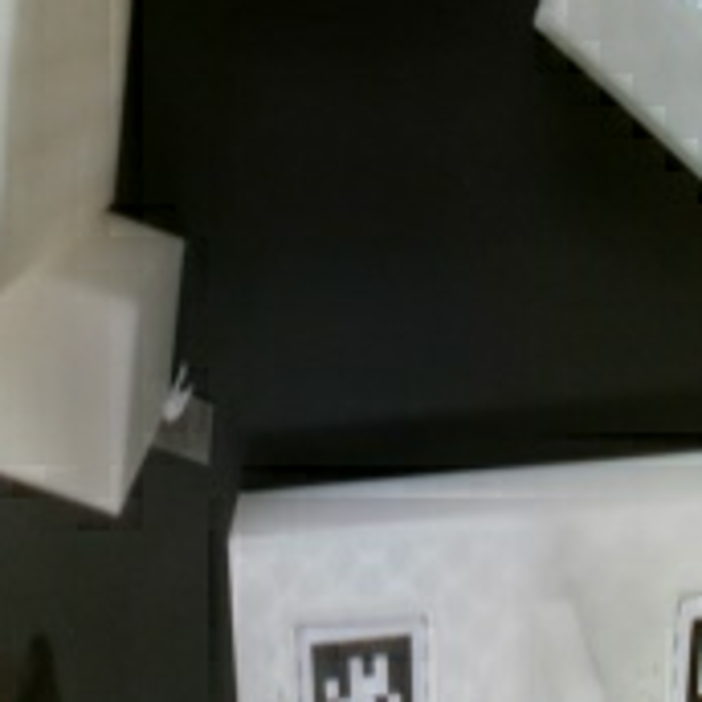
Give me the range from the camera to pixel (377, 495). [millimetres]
131 mm
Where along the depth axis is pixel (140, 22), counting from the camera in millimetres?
121 mm
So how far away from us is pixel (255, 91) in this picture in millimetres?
123 mm
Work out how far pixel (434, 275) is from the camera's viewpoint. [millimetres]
129 mm
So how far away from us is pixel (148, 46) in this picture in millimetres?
122 mm
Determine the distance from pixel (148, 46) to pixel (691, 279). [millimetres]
109 mm
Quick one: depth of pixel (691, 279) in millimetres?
129 mm
